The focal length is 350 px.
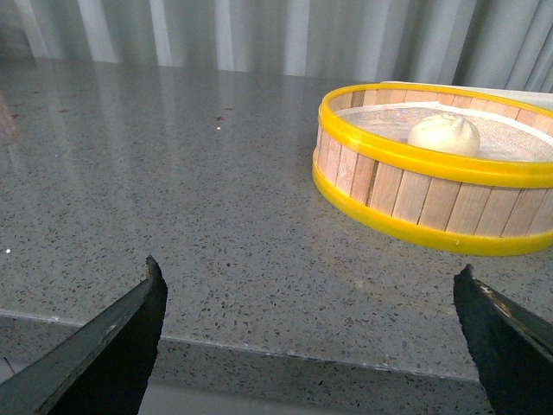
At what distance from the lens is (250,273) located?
207mm

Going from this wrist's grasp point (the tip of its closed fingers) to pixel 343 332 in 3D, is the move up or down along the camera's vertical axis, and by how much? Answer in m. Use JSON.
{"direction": "down", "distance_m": 0.039}

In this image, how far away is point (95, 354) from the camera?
0.220 feet

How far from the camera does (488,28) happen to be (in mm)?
673

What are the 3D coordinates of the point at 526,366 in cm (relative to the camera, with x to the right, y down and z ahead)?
(5.5, 3.3, 7.4)

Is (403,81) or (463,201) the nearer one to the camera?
(463,201)

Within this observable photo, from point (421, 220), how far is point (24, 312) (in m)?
0.239

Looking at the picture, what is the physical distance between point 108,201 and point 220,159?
0.120 m

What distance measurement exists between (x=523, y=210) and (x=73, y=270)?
27.9 cm

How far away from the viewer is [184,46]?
75.0cm

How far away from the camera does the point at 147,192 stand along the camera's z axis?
0.947 feet

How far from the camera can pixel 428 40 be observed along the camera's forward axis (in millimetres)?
690

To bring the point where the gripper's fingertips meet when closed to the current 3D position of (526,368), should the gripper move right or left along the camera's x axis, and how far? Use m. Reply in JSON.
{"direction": "right", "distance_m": 0.046}

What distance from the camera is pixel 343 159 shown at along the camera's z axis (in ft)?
0.834

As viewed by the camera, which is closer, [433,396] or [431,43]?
[433,396]

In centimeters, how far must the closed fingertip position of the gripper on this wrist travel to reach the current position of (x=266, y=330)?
8.2

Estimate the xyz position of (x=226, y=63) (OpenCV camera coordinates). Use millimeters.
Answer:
(-108, -325, 749)

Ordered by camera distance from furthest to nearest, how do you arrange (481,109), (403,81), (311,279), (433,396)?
(403,81), (481,109), (311,279), (433,396)

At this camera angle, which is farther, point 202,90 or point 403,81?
point 403,81

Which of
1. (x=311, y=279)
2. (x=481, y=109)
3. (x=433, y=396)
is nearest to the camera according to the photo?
(x=433, y=396)

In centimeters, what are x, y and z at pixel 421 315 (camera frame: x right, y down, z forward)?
(7.8, 5.5, 18.5)

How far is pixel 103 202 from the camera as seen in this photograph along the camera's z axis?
0.271 metres

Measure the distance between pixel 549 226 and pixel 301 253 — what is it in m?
0.166

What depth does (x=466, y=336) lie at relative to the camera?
9.4 centimetres

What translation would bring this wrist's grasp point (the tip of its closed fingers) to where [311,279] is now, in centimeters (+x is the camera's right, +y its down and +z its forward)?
(1.2, 1.8, 10.4)

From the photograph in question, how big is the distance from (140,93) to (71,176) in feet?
1.074

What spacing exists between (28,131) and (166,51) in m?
0.428
